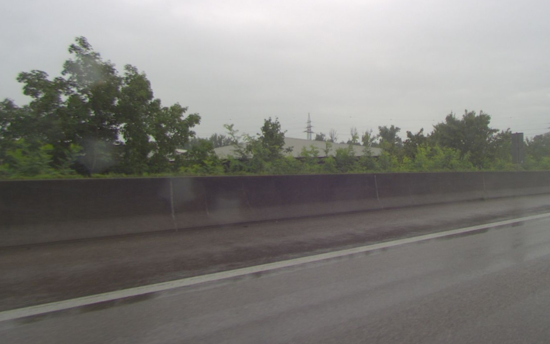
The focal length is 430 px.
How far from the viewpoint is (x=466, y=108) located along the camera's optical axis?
3211cm

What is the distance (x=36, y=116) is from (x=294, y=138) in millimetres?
52647

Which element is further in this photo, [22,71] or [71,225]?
[22,71]

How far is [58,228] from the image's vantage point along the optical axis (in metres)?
8.28

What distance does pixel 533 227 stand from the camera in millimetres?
9421

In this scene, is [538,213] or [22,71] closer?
[538,213]

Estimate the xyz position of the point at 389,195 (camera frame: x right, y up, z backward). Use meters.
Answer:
(3.76, -0.74, -13.79)

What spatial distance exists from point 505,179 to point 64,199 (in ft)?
56.7

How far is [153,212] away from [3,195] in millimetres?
2632

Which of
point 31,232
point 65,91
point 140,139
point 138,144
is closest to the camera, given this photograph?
point 31,232

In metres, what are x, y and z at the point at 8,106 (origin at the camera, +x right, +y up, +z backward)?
(-9.78, 2.34, -16.66)

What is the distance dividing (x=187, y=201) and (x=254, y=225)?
5.46 ft

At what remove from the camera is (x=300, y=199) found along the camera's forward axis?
11627 millimetres

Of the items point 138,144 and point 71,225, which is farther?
point 138,144

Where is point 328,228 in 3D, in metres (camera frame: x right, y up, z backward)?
(1.21, -1.22, -9.58)

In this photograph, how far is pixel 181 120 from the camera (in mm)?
21361

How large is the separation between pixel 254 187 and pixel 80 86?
10.1 meters

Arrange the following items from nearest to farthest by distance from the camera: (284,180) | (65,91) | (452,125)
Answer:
1. (284,180)
2. (65,91)
3. (452,125)

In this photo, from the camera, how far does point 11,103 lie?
54.7ft

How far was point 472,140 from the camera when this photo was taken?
102ft

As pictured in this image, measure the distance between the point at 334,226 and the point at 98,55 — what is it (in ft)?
44.0

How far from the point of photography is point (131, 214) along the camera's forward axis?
358 inches

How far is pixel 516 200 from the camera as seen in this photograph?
16275mm
